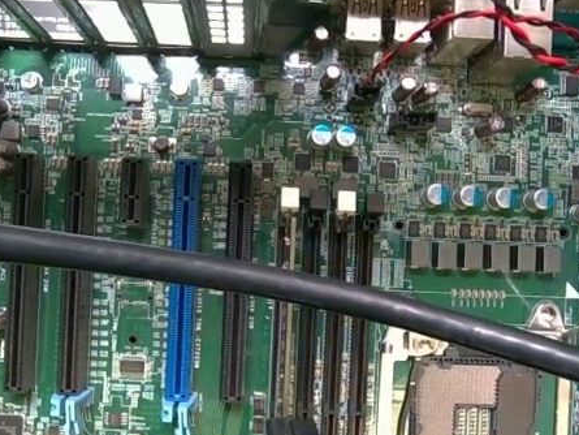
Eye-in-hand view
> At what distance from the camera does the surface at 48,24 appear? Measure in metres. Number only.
0.181
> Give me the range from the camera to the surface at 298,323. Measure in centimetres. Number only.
20.0
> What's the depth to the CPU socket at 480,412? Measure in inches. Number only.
8.0
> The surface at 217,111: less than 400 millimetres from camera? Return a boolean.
true
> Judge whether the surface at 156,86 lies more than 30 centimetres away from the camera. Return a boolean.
false
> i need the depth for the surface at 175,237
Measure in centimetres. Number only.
19.0
